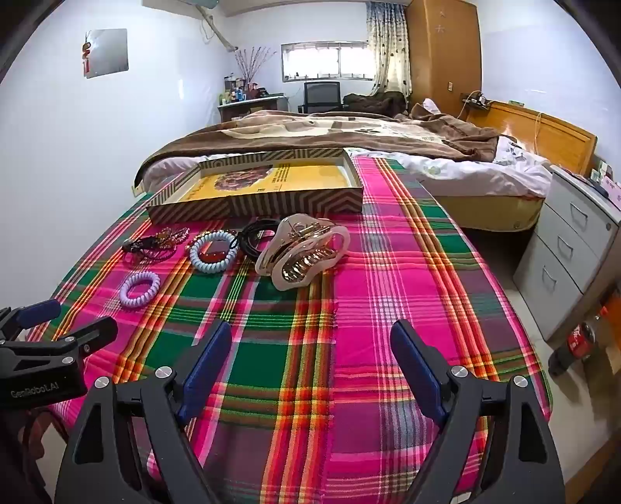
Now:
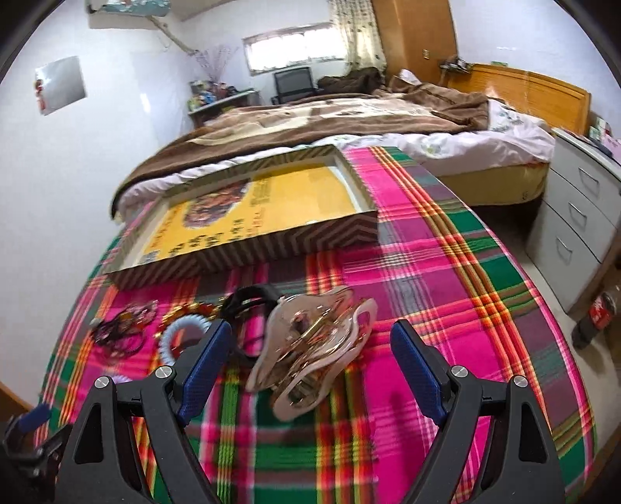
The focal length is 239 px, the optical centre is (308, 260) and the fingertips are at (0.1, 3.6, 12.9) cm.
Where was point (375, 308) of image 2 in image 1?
[348, 238]
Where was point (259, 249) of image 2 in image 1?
[276, 203]
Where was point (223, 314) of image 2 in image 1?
[245, 233]
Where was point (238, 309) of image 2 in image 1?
[256, 231]
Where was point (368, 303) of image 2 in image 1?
[342, 229]
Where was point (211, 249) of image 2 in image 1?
[241, 196]
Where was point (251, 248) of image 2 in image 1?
[271, 200]
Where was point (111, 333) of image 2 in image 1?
[144, 245]
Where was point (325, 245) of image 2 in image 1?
[323, 208]
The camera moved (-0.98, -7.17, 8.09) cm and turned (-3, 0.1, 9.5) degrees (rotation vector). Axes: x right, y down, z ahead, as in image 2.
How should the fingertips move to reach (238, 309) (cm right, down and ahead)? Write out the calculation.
In image 1: (256, 231)
Lens distortion: small
Without the rotation = (256, 231) rotated by (3, -0.1, -9.5) degrees = (250, 227)
Disparity in y = 227 − 309 = -82 px
Pixels from centre = 227 − 260 = -33 px
Depth = (focal length × move down − pixels from centre × move ahead) ÷ disparity = (239 × (-7.17) − (-33) × 8.09) ÷ (-82) = (-1713.63 − (-266.97)) ÷ (-82) = -1446.66 ÷ (-82) = 17.6 cm
Right of the camera ≈ -5.4 cm
Down from the camera ≈ 3.8 cm
Offset = (right, down, depth) − fingertips = (-5.4, 3.8, 17.6) − (0.1, 3.6, 12.9) = (-5.5, 0.2, 4.7) cm
Would closing now pinch that exact spot? no
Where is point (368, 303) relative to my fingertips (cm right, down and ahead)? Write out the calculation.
In image 1: (342, 229)
Lens distortion: small
Without the rotation = (342, 229) rotated by (3, -0.1, -9.5) degrees = (335, 211)
Disparity in y = 211 − 303 = -92 px
Pixels from centre = 211 − 260 = -49 px
Depth = (focal length × move down − pixels from centre × move ahead) ÷ disparity = (239 × (-7.17) − (-49) × 8.09) ÷ (-92) = (-1713.63 − (-396.41)) ÷ (-92) = -1317.22 ÷ (-92) = 14.3 cm
Right of the camera ≈ 3.6 cm
Down from the camera ≈ 2.7 cm
Offset = (right, down, depth) − fingertips = (3.6, 2.7, 14.3) − (0.1, 3.6, 12.9) = (3.5, -0.9, 1.4) cm
Would closing now pinch that exact spot? maybe
